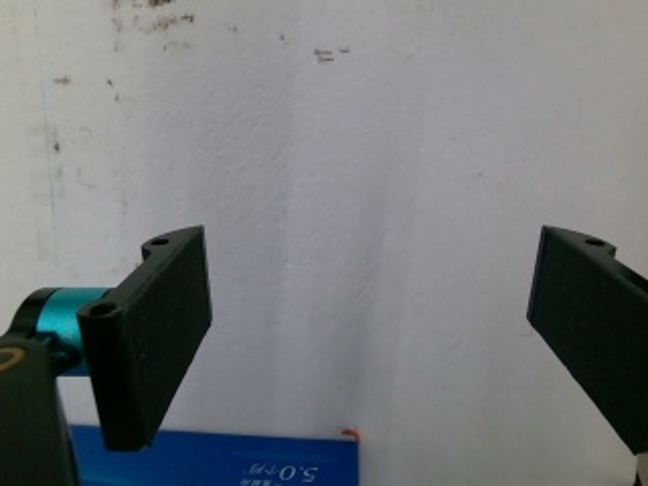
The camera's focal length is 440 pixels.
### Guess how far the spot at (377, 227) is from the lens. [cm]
I'd estimate 21.0 cm.

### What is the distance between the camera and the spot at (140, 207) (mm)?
Close to 217 mm.

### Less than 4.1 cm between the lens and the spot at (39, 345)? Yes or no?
no

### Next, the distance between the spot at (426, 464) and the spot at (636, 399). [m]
Roughly 0.177 m.

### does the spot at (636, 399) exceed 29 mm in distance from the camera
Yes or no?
yes

